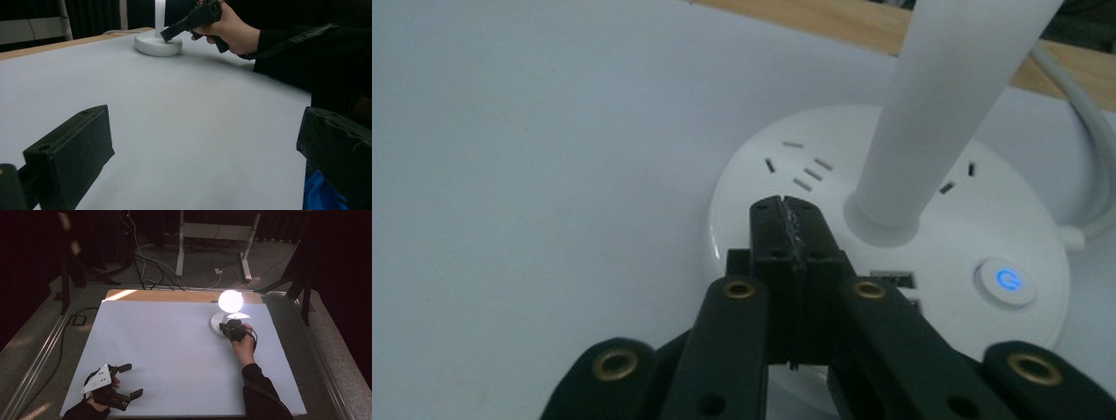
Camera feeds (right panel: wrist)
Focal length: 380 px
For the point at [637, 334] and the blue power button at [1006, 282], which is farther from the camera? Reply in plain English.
The point at [637, 334] is the farther one.
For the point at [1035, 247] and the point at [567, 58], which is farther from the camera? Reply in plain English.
The point at [567, 58] is the farther one.
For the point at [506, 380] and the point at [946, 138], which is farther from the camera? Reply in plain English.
The point at [506, 380] is the farther one.
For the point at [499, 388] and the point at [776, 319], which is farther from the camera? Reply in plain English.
The point at [499, 388] is the farther one.
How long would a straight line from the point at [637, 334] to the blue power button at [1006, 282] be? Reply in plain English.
My estimate is 12.0 cm.
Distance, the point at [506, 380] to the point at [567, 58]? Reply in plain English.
18.4 cm
